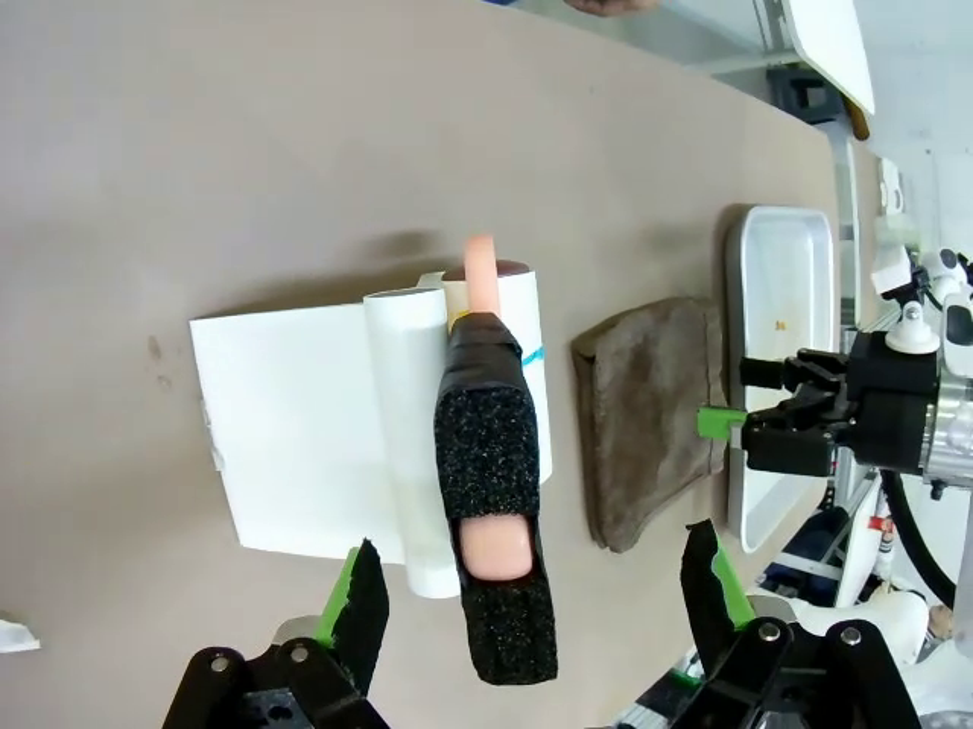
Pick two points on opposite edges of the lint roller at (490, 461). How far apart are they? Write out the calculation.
Physical size ~ 2.1 cm
Edge pixels: (436, 466), (539, 457)
Size in pixels = sqrt((539 - 436)**2 + (466 - 457)**2) = 103 px
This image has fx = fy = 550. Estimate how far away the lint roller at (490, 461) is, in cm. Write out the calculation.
Depth = focal length * physical size / size in pixels = 550 * 2.1 / 103 = 11.2 cm
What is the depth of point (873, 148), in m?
2.492
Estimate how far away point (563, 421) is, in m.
0.350
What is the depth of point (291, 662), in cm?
8.6
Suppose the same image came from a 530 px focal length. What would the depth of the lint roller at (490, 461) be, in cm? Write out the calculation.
Depth = focal length * physical size / size in pixels = 530 * 2.1 / 103 = 10.8 cm
